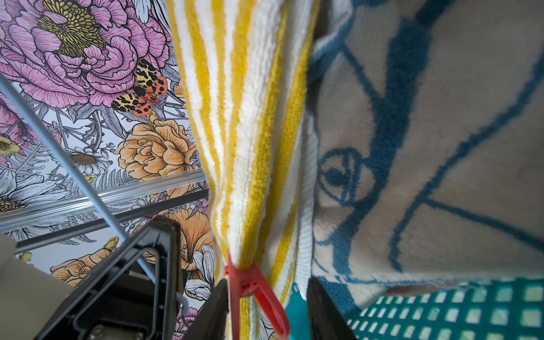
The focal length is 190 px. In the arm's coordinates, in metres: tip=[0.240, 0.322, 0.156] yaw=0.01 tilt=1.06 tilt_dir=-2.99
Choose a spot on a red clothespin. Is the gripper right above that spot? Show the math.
Red clothespin: at (250, 278)
Where the gripper would land: (268, 286)
Error right in the picture ≈ -0.006 m
Error up in the picture ≈ 0.002 m
Picture right, in the arm's axes = (cos(yaw), sin(yaw)) = (cos(0.01), sin(0.01)) = (1.000, 0.010)
Picture up, in the arm's axes = (-sin(yaw), cos(yaw)) = (-0.010, 1.000)
Move = error right · picture right + error up · picture up = -0.006 · (1.000, 0.010) + 0.002 · (-0.010, 1.000) = (-0.006, 0.002) m
Target = tip + move = (0.240, 0.322) + (-0.006, 0.002) = (0.234, 0.324) m
Distance to move = √((-0.006)² + 0.002²) = 0.006 m
Lined up (within 0.02 m)? 0.006 < 0.02, so yes
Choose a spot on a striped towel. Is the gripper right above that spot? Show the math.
Striped towel: at (250, 117)
Where the gripper would land: (268, 286)
Error right in the picture ≈ -0.024 m
Error up in the picture ≈ 0.071 m
Picture right, in the arm's axes = (cos(yaw), sin(yaw)) = (cos(0.01), sin(0.01)) = (1.000, 0.010)
Picture up, in the arm's axes = (-sin(yaw), cos(yaw)) = (-0.010, 1.000)
Move = error right · picture right + error up · picture up = -0.024 · (1.000, 0.010) + 0.071 · (-0.010, 1.000) = (-0.025, 0.071) m
Target = tip + move = (0.240, 0.322) + (-0.025, 0.071) = (0.215, 0.393) m
Distance to move = √((-0.025)² + 0.071²) = 0.075 m
Lined up (within 0.02 m)? 0.075 ≥ 0.02, so no
